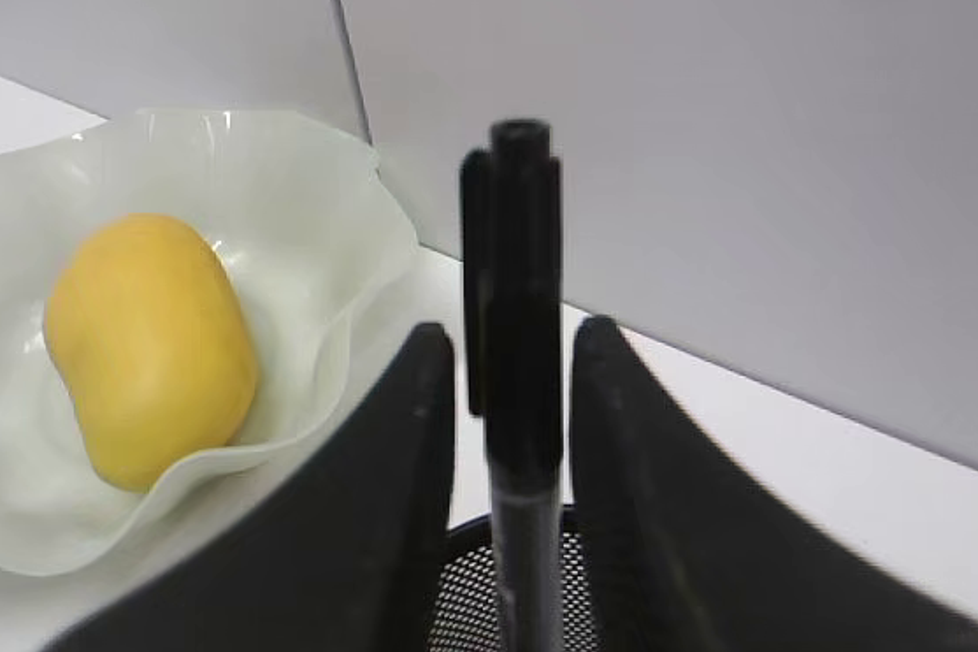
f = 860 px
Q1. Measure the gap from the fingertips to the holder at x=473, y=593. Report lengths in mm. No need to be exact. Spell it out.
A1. One hundred seven millimetres.

